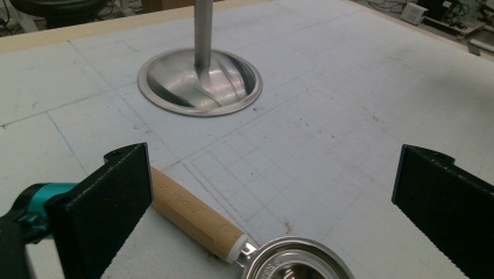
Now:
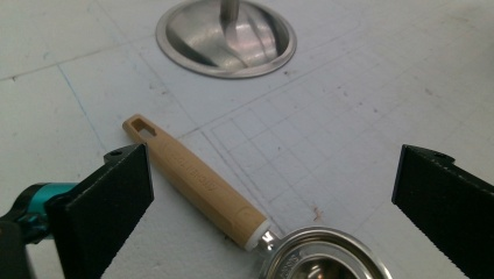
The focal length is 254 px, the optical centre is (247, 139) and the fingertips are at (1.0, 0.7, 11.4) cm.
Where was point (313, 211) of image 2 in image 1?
[285, 225]
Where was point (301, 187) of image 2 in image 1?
[273, 206]
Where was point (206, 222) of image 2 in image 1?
[191, 243]
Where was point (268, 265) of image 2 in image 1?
[248, 273]
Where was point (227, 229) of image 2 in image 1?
[210, 245]
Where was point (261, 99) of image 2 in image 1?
[234, 133]
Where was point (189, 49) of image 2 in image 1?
[168, 93]
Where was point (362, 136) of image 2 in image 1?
[323, 159]
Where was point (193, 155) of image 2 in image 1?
[177, 184]
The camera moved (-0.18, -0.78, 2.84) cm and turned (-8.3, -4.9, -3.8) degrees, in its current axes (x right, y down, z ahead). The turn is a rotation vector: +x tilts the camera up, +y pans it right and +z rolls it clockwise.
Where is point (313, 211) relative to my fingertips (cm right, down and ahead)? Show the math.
In image 1: (285, 225)
Lens distortion: small
With the camera's turn undone = (285, 225) rotated by (8.3, 4.9, 3.8) degrees = (301, 190)
Shift in y = 190 - 211 = -21 px
Pixels from centre = 190 - 139 = 51 px
Depth = (focal length * move down - pixels from centre * move ahead) / shift = (254 * (-0.78) - 51 * 2.84) / (-21) = (-198.12 - 144.84) / (-21) = -342.96 / (-21) = 16.3 cm
Right of the camera = (x - centre x) * depth / focal length = (313 - 247) * 16.3 / 254 = 4.2 cm
Down from the camera = (y - centre y) * depth / focal length = (211 - 139) * 16.3 / 254 = 4.6 cm
From the fingertips = (right, down, depth) - fingertips = (4.2, 4.6, 16.3) - (1.0, 0.7, 11.4) = (3.2, 3.9, 4.9) cm
Between the fingers? no
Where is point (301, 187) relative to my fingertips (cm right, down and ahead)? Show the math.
In image 1: (273, 206)
Lens distortion: small
With the camera's turn undone = (273, 206) rotated by (8.3, 4.9, 3.8) degrees = (291, 171)
Shift in y = 171 - 187 = -16 px
Pixels from centre = 171 - 139 = 32 px
Depth = (focal length * move down - pixels from centre * move ahead) / shift = (254 * (-0.78) - 32 * 2.84) / (-16) = (-198.12 - 90.88) / (-16) = -289 / (-16) = 18.1 cm
Right of the camera = (x - centre x) * depth / focal length = (301 - 247) * 18.1 / 254 = 3.8 cm
Down from the camera = (y - centre y) * depth / focal length = (187 - 139) * 18.1 / 254 = 3.4 cm
From the fingertips = (right, down, depth) - fingertips = (3.8, 3.4, 18.1) - (1.0, 0.7, 11.4) = (2.8, 2.7, 6.7) cm
Between the fingers? no
